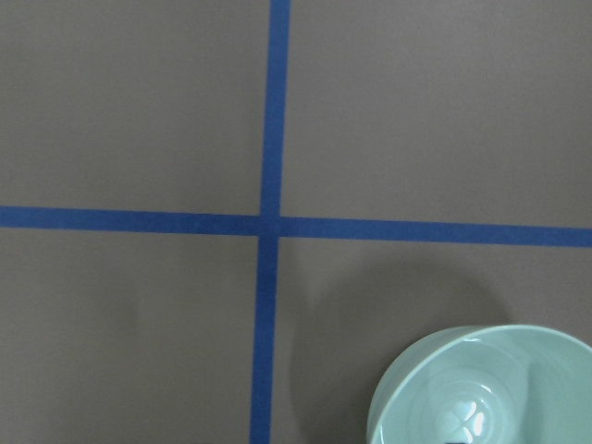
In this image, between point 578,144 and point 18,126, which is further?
point 578,144

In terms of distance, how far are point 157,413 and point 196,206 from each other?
0.10 metres

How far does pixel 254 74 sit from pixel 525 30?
143 millimetres

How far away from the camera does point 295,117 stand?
213 mm

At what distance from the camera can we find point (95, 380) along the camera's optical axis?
20.5 centimetres

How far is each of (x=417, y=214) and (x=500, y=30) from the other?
0.344 ft

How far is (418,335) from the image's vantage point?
0.22 metres

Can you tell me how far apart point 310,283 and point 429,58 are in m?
0.13

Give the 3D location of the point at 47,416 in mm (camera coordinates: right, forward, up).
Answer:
(-118, 203, -91)

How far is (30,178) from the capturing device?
0.20 meters

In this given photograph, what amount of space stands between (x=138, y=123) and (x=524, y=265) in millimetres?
206

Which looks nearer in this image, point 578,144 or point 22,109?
point 22,109

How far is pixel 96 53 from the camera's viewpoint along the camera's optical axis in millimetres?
206

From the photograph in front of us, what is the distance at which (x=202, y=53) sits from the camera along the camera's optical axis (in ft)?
0.69

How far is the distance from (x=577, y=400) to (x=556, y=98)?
15.0 centimetres

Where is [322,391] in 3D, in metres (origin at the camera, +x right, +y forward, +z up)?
(0.013, 0.213, -0.083)

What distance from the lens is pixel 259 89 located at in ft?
0.69

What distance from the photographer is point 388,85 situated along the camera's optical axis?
0.22 meters

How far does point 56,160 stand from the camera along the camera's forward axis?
204mm

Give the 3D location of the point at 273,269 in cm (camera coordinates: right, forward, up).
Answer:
(-1.1, 21.1, -2.2)
